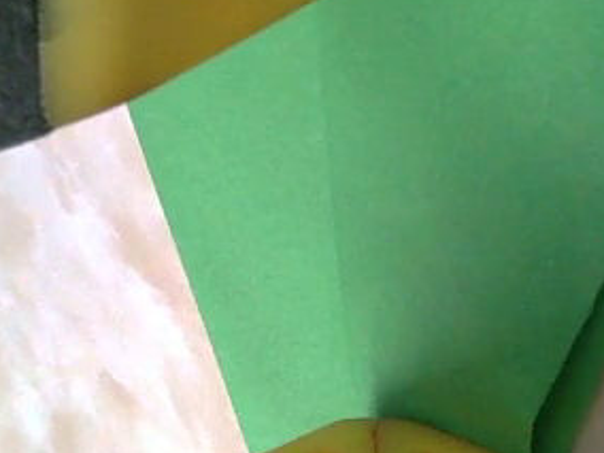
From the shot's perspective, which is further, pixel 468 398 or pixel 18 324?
pixel 18 324

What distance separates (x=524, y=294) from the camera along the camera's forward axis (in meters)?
0.076

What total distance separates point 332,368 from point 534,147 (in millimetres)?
40

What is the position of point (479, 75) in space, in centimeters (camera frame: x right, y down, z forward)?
(1.6, -1.3, 7.3)

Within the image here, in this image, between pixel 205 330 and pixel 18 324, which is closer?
pixel 205 330

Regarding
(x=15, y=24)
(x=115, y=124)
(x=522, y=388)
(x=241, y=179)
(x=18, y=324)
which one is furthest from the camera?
(x=18, y=324)

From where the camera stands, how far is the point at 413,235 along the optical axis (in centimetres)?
8.4

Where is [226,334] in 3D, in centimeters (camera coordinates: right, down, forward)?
(-1.0, 1.4, 11.3)

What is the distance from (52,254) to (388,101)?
0.290 feet

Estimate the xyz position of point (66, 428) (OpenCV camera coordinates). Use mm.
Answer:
(-44, 38, 165)

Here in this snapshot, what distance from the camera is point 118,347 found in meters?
0.141

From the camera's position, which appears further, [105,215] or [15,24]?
[105,215]

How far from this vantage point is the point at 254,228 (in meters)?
0.103

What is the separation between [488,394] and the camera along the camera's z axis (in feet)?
0.271

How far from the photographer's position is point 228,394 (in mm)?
116

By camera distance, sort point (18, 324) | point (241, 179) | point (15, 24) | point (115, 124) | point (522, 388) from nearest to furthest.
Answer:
point (15, 24)
point (522, 388)
point (241, 179)
point (115, 124)
point (18, 324)

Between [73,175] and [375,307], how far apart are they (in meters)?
0.067

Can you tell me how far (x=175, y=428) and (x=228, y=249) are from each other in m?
0.039

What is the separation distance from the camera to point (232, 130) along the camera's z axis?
101mm

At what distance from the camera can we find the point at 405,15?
0.253ft

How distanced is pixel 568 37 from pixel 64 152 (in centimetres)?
9.4

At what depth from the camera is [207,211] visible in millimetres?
109
